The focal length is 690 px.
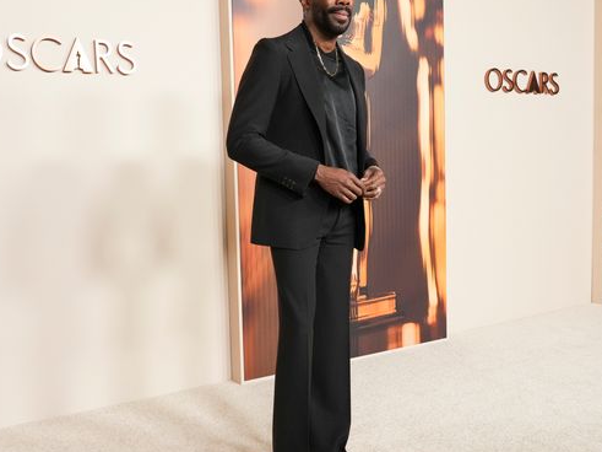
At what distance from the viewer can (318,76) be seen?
2143 mm

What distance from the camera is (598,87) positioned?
16.3 ft

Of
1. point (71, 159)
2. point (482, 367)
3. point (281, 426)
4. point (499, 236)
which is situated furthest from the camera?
point (499, 236)

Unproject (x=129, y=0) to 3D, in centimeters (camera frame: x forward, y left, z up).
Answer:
(298, 75, 99)

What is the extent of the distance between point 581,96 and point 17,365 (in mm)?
4071

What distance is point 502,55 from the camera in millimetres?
4425

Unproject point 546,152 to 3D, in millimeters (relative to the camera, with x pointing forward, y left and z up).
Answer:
(4749, -1641, 491)

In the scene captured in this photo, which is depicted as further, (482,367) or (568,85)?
(568,85)

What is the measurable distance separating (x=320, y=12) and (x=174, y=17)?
1.19m

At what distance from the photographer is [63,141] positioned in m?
2.84

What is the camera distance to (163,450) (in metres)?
2.53

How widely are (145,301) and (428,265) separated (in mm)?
1726

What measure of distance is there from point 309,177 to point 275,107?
0.92 ft

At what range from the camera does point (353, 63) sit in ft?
7.80

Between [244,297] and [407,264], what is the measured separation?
1.09m

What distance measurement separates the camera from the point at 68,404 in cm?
291

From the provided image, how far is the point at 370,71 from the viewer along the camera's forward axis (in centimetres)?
373

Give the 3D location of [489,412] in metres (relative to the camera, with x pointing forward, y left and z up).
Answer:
(2.91, -0.78, -0.77)

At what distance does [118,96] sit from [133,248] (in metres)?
0.67

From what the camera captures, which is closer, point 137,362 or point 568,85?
point 137,362

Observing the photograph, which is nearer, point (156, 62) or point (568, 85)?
point (156, 62)

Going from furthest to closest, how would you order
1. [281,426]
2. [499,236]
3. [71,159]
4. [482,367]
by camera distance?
[499,236] → [482,367] → [71,159] → [281,426]

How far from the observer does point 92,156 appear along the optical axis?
2909 millimetres
